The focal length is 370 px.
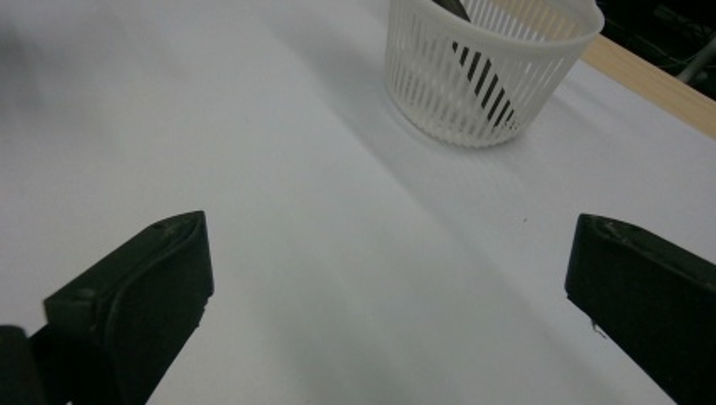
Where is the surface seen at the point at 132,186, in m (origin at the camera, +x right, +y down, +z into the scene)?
(-0.149, -0.010, 0.242)

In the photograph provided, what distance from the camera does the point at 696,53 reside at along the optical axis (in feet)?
4.540

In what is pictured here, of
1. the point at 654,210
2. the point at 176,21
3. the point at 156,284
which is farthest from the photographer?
the point at 176,21

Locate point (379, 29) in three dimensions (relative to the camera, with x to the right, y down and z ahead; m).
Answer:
(0.021, -0.168, 0.356)

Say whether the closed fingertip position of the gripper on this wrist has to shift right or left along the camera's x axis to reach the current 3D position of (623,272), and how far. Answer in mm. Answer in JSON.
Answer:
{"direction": "right", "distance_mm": 45}

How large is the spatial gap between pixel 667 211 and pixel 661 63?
5.041 ft

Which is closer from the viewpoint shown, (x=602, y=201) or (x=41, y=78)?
(x=602, y=201)

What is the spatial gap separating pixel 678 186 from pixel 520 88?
15.1 centimetres

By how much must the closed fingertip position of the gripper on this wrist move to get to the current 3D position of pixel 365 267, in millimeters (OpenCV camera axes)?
(-4, 33, 107)

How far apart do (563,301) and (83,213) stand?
0.975 ft

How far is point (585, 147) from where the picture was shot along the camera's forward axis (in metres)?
0.282

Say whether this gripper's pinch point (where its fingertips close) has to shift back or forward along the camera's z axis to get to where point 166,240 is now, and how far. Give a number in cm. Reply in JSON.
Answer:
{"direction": "back", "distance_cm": 4.2}

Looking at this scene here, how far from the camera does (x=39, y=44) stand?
0.317 m

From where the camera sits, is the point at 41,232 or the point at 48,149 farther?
the point at 48,149

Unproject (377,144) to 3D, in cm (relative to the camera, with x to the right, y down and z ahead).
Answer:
(1.5, -4.3, 27.3)

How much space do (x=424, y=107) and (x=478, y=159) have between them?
56 mm

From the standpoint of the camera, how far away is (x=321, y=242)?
227mm

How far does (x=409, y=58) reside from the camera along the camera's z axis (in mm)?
248

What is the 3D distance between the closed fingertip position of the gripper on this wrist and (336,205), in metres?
0.132

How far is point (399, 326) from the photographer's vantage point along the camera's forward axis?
0.201 m

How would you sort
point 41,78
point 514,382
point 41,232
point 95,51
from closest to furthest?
point 514,382 → point 41,232 → point 41,78 → point 95,51

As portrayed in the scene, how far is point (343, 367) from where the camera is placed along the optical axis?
0.618ft

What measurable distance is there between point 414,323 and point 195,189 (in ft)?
0.536

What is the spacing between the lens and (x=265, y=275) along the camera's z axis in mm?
213

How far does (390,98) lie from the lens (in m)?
0.302

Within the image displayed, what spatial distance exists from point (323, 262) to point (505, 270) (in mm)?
111

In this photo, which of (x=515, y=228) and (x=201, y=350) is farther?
(x=515, y=228)
